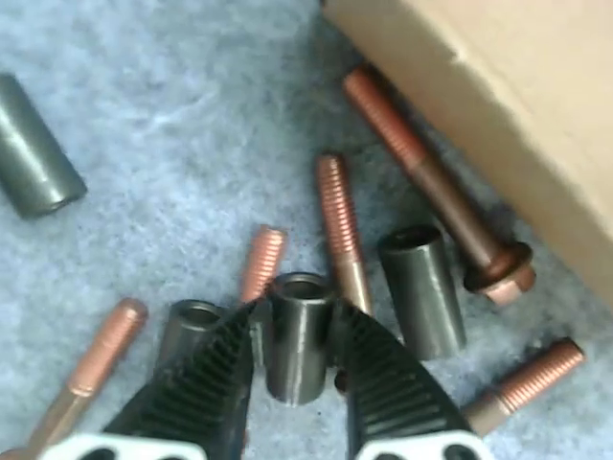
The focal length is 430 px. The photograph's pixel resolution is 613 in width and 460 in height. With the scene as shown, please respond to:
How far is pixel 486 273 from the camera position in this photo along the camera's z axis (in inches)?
4.63

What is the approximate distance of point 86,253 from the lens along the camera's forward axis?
0.412 feet

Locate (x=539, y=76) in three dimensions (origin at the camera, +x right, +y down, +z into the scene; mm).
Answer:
(57, -40, 112)

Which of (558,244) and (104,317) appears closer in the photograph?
(558,244)

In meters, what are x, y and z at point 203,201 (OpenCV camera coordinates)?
(-0.032, -0.008, 0.122)

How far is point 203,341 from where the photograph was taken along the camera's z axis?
101 mm

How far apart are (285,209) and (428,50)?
63mm

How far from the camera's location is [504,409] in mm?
131

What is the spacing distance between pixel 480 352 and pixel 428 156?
65 millimetres

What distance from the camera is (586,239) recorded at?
0.279ft

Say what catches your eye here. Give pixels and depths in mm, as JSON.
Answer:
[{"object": "shorter copper bolts", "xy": [341, 225], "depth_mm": 118}, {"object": "long bolt", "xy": [431, 187], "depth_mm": 114}, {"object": "held sleeve", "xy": [298, 345], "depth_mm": 111}]

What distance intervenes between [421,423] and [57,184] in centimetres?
10.0

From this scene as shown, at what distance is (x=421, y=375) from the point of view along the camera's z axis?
9.3 centimetres

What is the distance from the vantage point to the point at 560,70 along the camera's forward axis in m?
0.112

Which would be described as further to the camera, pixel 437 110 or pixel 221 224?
pixel 221 224

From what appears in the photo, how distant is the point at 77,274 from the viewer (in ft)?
0.417

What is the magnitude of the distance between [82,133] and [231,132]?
40mm
